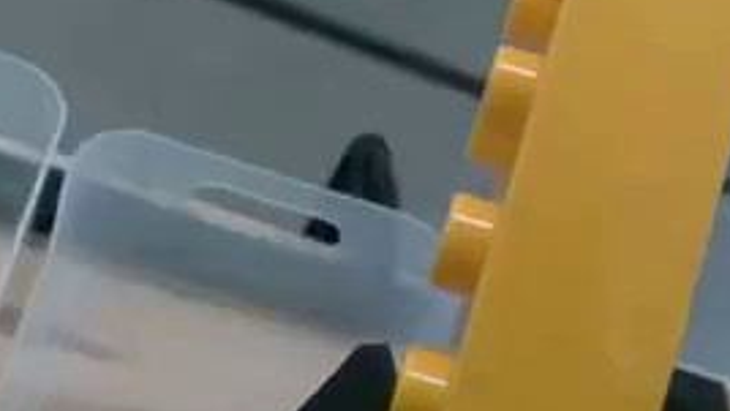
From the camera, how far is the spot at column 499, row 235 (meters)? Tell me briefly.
0.086 metres.
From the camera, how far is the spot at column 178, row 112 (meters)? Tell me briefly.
1.664 metres.
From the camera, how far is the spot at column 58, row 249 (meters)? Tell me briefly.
0.357 metres.
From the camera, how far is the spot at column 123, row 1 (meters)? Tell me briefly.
1.821 metres.
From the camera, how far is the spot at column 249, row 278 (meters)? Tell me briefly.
0.365 metres.
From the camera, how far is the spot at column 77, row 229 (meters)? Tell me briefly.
0.355 metres.
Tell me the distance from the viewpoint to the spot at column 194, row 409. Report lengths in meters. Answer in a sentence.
It's roughly 0.342 metres from the lens.
